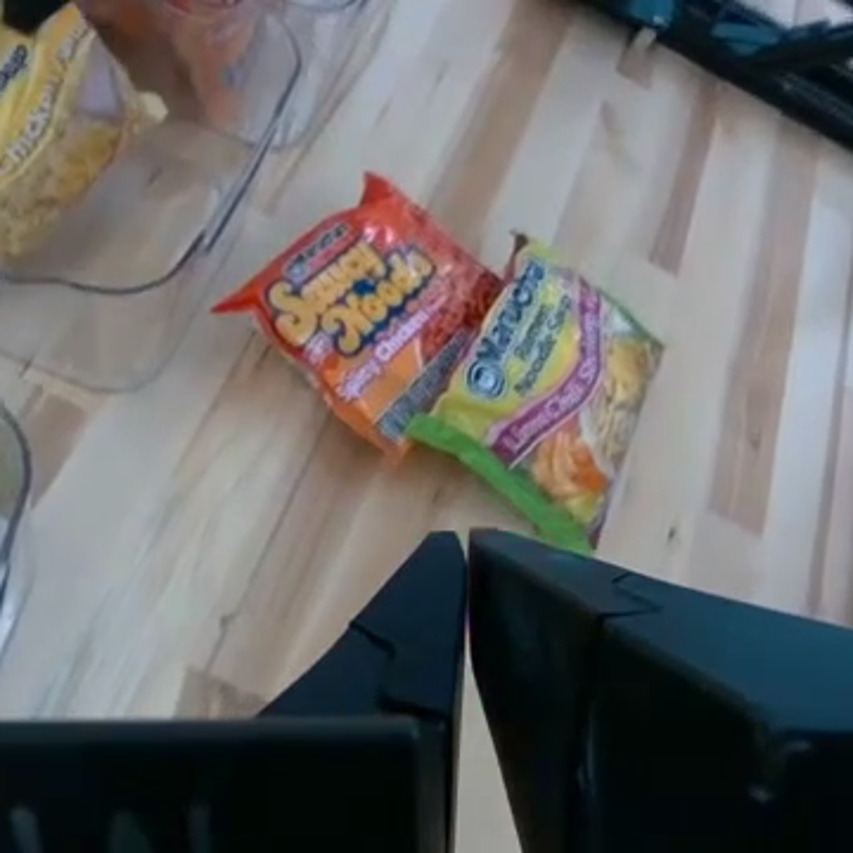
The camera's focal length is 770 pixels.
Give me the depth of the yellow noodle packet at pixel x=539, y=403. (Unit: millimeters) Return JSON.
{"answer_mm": 375}

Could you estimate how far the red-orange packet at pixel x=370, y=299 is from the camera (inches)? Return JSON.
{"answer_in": 14.9}

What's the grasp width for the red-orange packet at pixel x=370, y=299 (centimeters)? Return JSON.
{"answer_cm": 10.0}

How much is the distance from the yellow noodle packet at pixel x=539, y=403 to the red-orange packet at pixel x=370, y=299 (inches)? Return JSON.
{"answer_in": 3.8}

